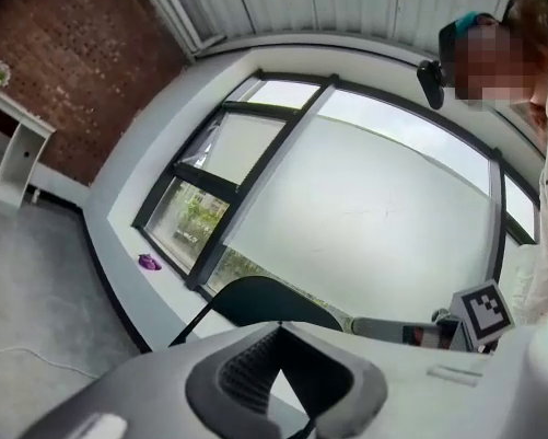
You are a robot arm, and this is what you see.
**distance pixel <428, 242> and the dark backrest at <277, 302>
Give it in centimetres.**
~92.8 cm

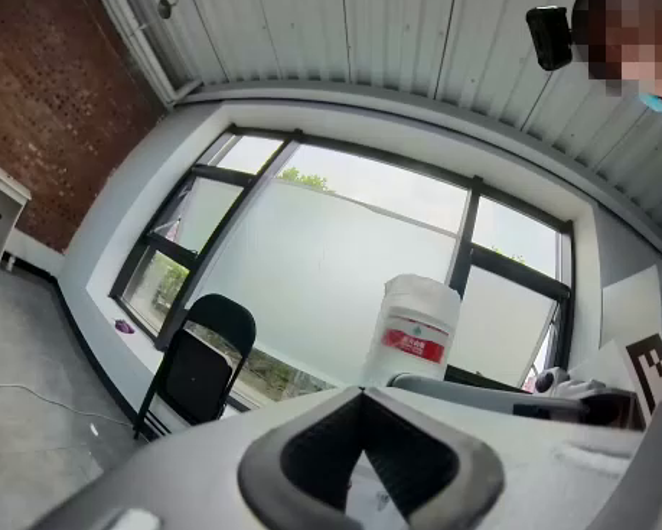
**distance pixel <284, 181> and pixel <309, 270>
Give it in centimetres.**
~83.6 cm

